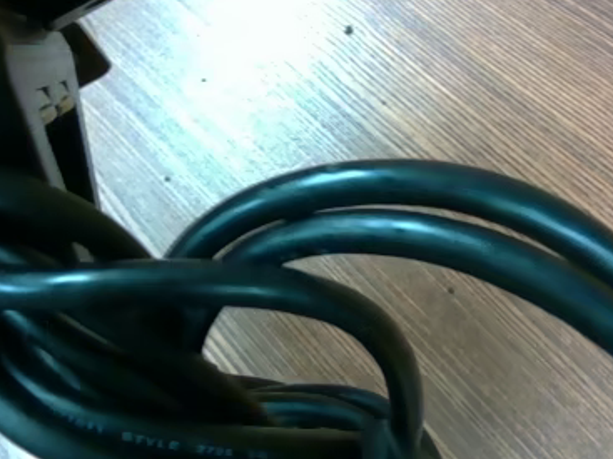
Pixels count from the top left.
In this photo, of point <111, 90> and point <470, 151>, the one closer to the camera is point <470, 151>.
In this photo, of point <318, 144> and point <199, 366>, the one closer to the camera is point <199, 366>.
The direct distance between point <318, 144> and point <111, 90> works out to 129 mm.
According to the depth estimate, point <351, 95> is 283 mm from the camera.
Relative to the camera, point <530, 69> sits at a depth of 270 mm.
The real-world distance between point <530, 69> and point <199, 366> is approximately 245 mm.
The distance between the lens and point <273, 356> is 263 mm.
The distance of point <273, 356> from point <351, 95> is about 138 mm.
